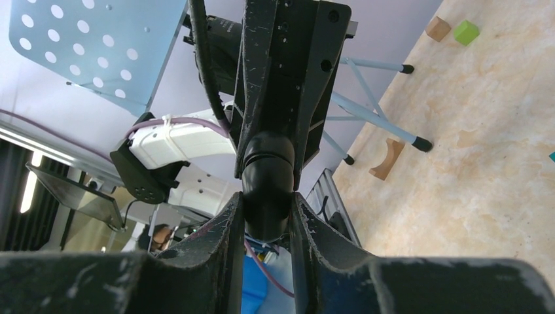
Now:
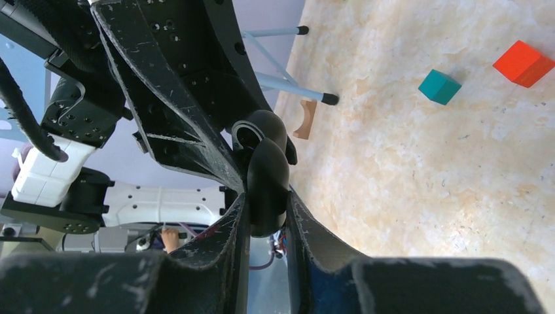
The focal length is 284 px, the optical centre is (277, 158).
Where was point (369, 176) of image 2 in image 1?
[451, 241]
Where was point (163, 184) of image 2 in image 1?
[227, 183]
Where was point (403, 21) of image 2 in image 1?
[541, 77]
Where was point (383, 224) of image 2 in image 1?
hidden
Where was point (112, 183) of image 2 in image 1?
[188, 164]
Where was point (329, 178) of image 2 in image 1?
[399, 229]
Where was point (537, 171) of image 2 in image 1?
out of view
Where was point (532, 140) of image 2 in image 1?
out of view
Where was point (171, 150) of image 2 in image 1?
hidden
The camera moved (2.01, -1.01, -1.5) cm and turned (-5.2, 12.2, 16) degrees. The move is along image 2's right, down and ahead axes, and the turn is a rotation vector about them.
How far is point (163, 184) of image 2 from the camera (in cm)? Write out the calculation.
In image 1: (227, 183)
Lens distortion: small
With the camera's turn undone = (227, 183) rotated by (5.2, -12.2, -16) degrees = (168, 180)
Parallax in x = 168 - 163 = 5 px, too small to triangulate
Estimated depth: about 79.4 cm
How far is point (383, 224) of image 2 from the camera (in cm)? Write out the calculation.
In image 1: hidden, so can't triangulate
Estimated depth: about 36.7 cm
